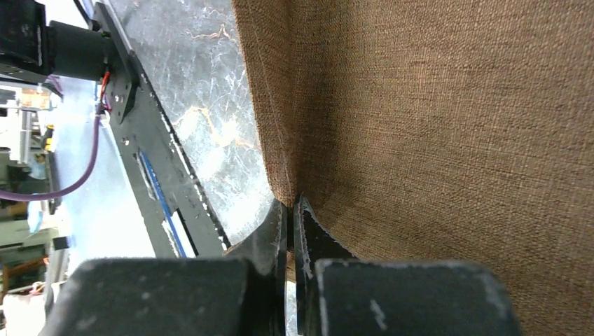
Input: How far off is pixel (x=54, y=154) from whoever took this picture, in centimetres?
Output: 75.2
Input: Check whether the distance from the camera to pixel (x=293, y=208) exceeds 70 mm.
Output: yes
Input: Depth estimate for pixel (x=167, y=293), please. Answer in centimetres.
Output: 3.2
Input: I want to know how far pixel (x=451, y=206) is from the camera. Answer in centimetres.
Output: 11.9
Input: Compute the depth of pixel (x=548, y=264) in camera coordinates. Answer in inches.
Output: 4.0
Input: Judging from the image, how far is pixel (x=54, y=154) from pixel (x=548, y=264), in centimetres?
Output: 95.0
